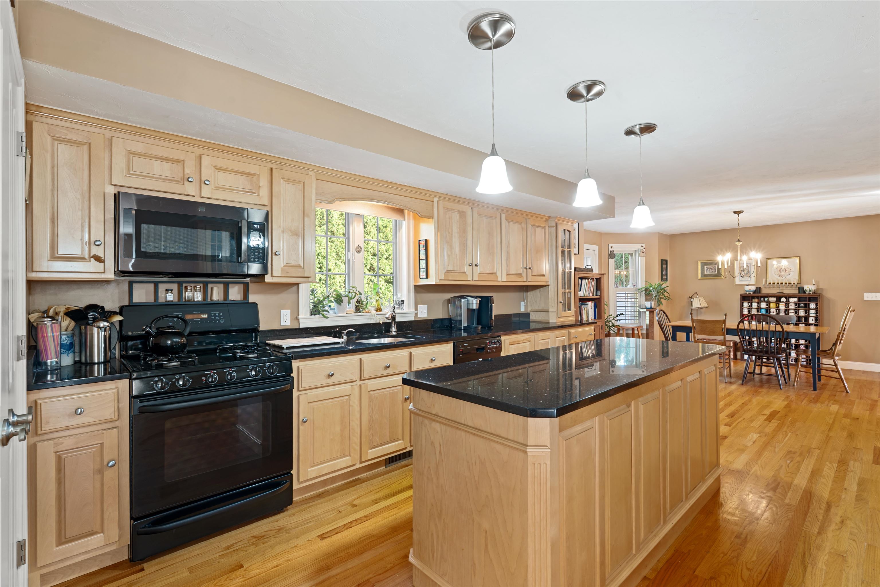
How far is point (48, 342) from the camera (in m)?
1.925
